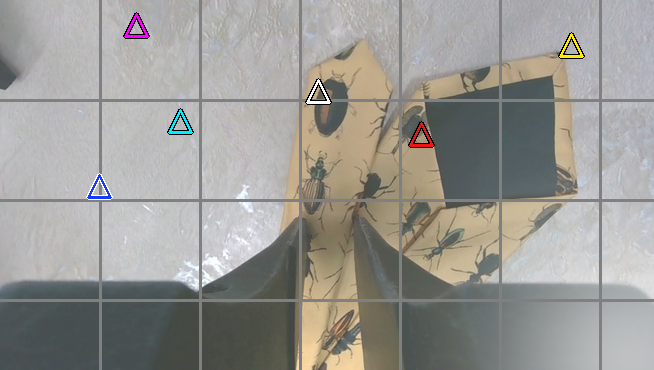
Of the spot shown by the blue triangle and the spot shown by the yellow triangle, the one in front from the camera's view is the spot shown by the yellow triangle.
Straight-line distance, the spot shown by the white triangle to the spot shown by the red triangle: 4.5 cm.
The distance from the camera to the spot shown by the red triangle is 13.5 cm.
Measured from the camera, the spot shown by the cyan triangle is 14.7 cm away.
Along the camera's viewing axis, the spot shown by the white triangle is 13.6 cm out.
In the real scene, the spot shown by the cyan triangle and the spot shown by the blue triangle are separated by 5.4 cm, point to point.
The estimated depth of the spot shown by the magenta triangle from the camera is 13.7 cm.
